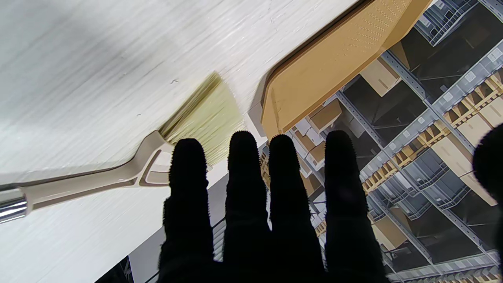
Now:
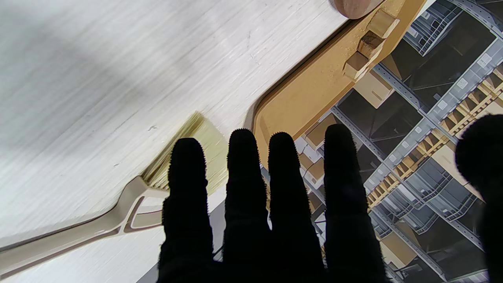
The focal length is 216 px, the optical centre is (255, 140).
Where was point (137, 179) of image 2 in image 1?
[155, 134]
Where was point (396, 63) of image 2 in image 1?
[405, 52]
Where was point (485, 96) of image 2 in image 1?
[491, 90]
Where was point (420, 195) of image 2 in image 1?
[416, 183]
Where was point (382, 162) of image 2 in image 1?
[382, 149]
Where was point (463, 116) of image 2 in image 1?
[467, 109]
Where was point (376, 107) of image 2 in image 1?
[381, 95]
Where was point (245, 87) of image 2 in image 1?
[261, 54]
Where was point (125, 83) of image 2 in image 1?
[157, 30]
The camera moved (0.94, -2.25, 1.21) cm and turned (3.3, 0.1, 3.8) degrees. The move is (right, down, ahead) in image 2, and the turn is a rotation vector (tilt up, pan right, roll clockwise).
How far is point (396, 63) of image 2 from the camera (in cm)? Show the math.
In image 1: (405, 52)
Lens distortion: small
Corrected for the turn = (405, 52) rotated by (-3.3, -0.1, -3.8) degrees = (395, 57)
Shift in y = 57 − 63 = -6 px, too small to triangulate
Depth ≈ 57.9 cm
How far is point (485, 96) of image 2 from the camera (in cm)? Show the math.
In image 1: (491, 90)
Lens distortion: too large to triangulate
Depth ≈ 50.8 cm
